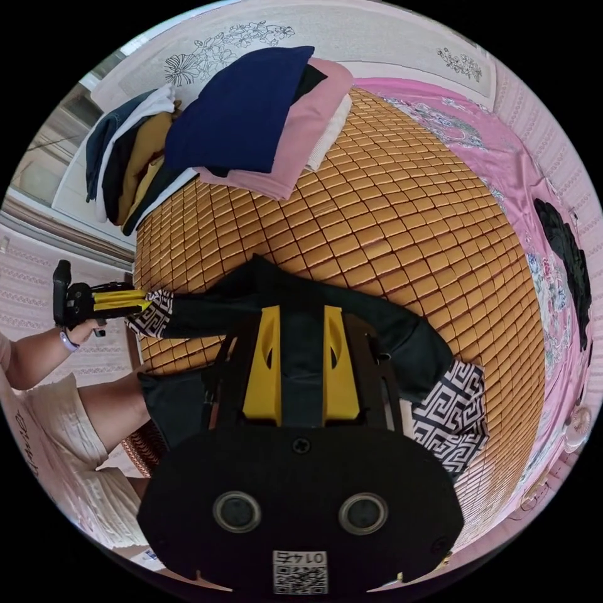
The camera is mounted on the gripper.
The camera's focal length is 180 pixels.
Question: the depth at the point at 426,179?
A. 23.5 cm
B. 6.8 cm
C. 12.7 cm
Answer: A

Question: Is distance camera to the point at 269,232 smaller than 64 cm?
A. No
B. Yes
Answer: B

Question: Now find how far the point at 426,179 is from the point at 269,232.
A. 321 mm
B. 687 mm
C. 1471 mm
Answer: A

